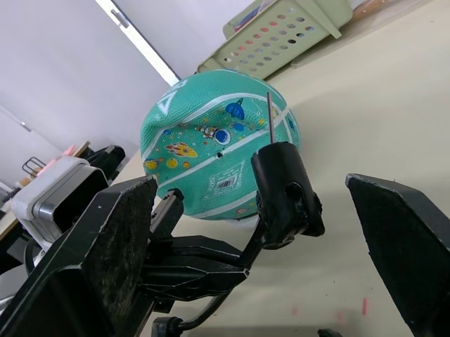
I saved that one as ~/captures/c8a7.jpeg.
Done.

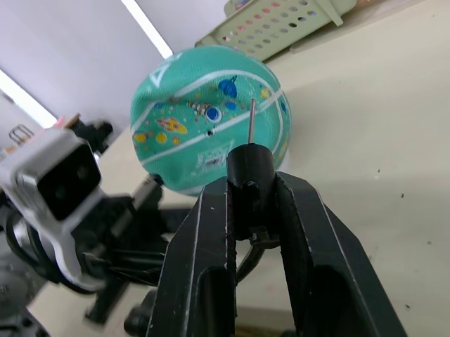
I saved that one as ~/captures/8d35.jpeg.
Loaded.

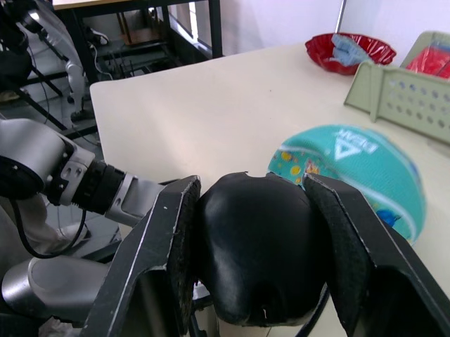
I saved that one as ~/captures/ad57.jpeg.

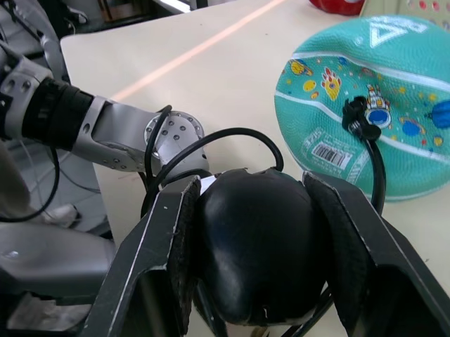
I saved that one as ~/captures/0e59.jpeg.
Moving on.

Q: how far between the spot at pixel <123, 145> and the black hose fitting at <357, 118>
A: 19.9 centimetres
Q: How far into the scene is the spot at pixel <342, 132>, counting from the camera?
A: 23.4 centimetres
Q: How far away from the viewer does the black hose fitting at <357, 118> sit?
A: 21.8 centimetres
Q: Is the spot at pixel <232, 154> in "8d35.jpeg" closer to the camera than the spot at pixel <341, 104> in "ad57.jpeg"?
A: yes
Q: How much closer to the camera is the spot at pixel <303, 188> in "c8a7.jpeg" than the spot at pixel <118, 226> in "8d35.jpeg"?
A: 8.6 centimetres
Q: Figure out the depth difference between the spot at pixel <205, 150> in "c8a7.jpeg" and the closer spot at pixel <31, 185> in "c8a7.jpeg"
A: 12.6 centimetres
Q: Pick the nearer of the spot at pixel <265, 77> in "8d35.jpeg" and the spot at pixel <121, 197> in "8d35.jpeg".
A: the spot at pixel <121, 197> in "8d35.jpeg"
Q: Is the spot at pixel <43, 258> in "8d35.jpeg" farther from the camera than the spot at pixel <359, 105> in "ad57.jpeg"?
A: no
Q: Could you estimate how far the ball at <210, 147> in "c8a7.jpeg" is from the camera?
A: 28.4 centimetres
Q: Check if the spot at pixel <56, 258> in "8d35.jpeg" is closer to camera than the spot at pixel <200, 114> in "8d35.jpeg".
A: yes
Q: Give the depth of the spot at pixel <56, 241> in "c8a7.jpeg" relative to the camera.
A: 6.0 centimetres
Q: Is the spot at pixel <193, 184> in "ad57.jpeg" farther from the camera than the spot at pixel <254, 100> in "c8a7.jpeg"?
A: no
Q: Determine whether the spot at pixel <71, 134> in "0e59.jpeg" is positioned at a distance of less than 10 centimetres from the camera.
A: no
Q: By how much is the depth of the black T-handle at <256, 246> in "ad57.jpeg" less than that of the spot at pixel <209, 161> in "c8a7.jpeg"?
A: 22.1 centimetres
